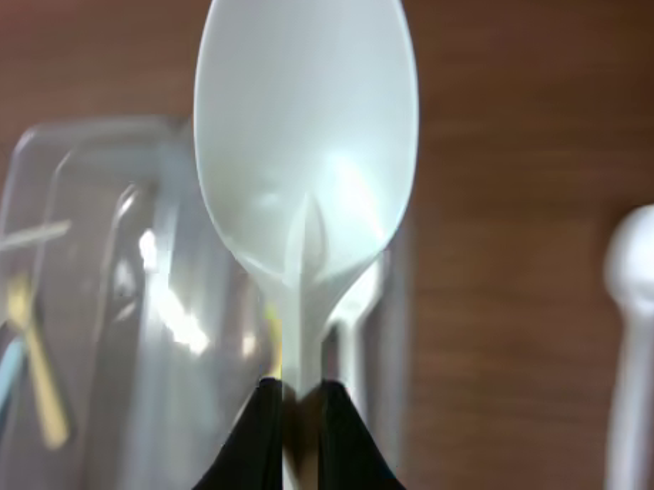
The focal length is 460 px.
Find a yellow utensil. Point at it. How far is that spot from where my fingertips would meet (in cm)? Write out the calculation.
Where the fingertips would meet: at (299, 401), depth: about 9.5 cm
Yellow utensil: at (53, 419), depth: about 37.8 cm
Forward = object depth - fingertip depth = 37.8 - 9.5 = 28.3 cm
Right of the fingertips: about -20.4 cm
Down from the fingertips: about 12.0 cm
Distance = sqrt(forward^2 + right^2 + down^2) = sqrt(28.3^2 + (-20.4)^2 + 12.0^2) = 36.9 cm
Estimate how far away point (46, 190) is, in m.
0.432
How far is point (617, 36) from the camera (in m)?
0.303
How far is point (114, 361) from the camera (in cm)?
37.1
